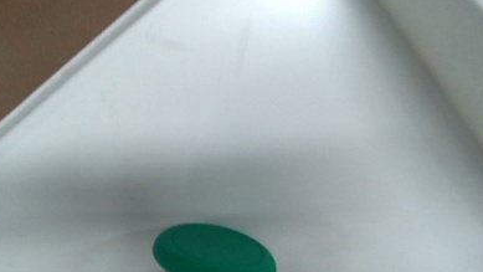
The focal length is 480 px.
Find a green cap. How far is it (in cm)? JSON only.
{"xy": [215, 262], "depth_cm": 16.4}
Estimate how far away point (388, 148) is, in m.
0.20
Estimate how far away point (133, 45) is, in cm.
20.3
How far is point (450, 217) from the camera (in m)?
0.20
